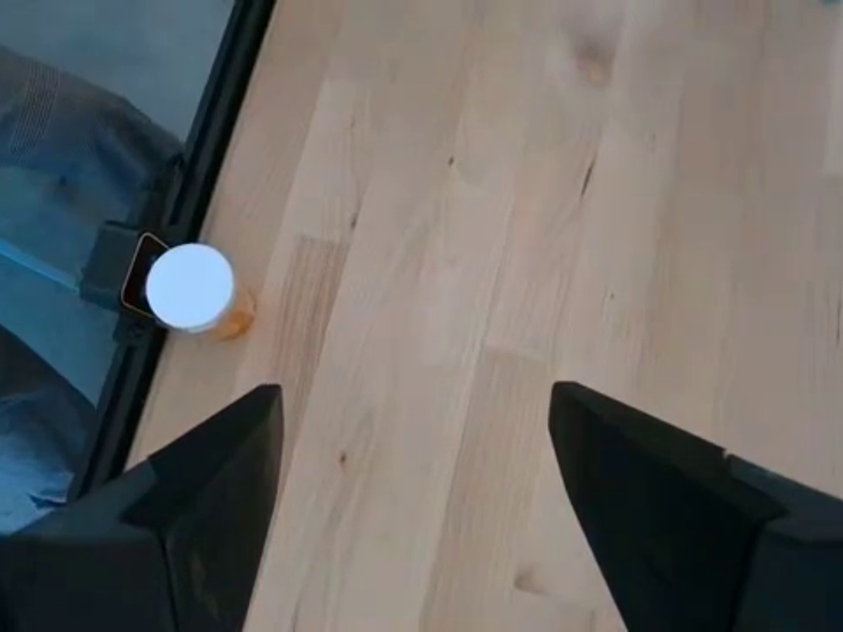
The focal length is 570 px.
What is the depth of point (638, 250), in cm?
35.5
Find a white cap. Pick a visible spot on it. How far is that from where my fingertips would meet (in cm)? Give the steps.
Where the fingertips would meet: at (428, 405), depth ≈ 10.9 cm
White cap: at (190, 281), depth ≈ 29.3 cm
Ahead = object depth - fingertip depth = 29.3 - 10.9 = 18.4 cm
Right of the fingertips ≈ -10.5 cm
Down from the fingertips ≈ -3.2 cm
Distance = sqrt(ahead^2 + right^2 + down^2) = sqrt(18.4^2 + (-10.5)^2 + (-3.2)^2) = 21.4 cm
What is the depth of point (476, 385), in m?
0.34
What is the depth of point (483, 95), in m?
0.38
